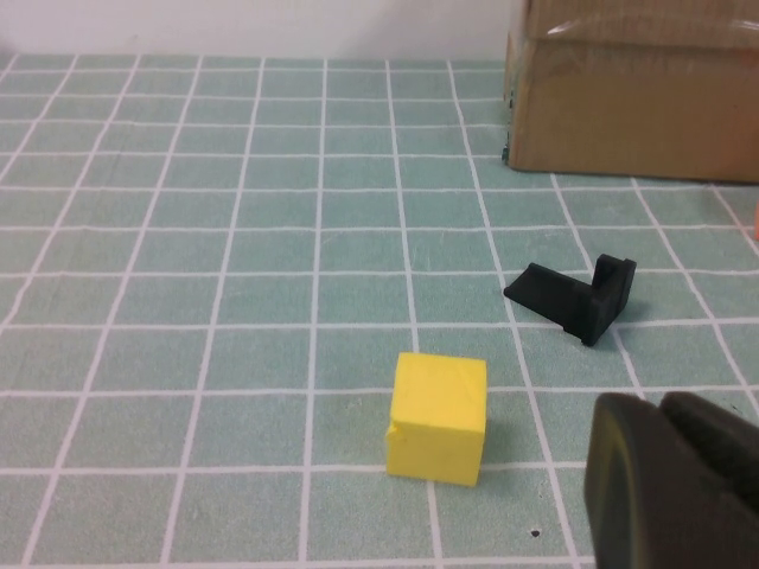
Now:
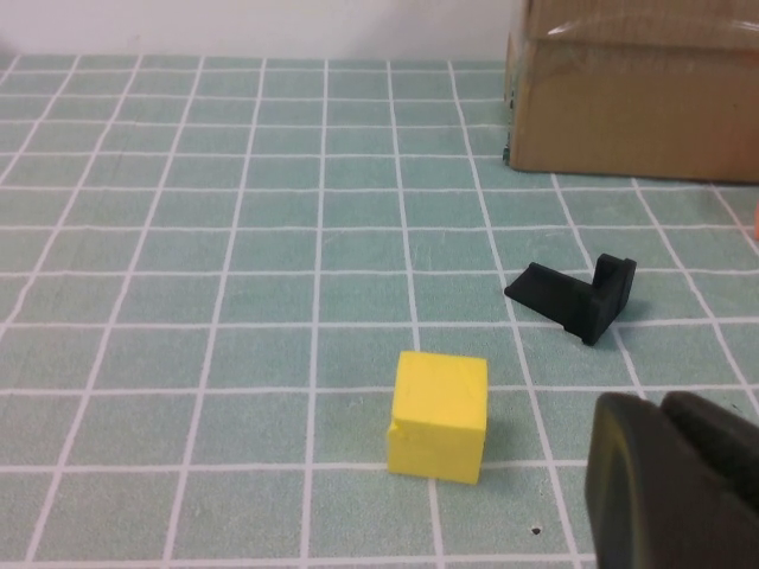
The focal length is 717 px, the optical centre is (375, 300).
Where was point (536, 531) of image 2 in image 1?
[535, 534]
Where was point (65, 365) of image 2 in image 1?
[63, 367]
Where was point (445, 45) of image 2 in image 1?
[444, 44]
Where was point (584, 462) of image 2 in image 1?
[583, 464]
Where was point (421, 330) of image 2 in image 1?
[420, 331]
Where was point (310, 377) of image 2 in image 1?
[308, 378]
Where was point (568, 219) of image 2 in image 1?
[568, 220]
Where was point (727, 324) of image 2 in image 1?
[727, 324]
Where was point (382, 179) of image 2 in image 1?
[381, 179]
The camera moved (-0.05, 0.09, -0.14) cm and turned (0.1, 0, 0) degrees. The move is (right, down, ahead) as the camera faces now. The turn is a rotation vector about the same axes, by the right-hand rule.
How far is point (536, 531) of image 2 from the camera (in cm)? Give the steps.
In image 1: (535, 534)
Lens distortion: small
With the camera's turn undone = (535, 534) rotated by (-0.1, 0, 0) degrees = (535, 535)
Parallax in y = 535 - 531 = 4 px, too small to triangulate
Estimated depth ~ 26.5 cm
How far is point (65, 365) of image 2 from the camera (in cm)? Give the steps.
In image 1: (63, 367)
Lens distortion: small
With the camera's turn undone = (63, 367) rotated by (-0.1, 0, 0) degrees = (63, 368)
Parallax in y = 368 - 365 = 3 px, too small to triangulate
Estimated depth ~ 32.5 cm
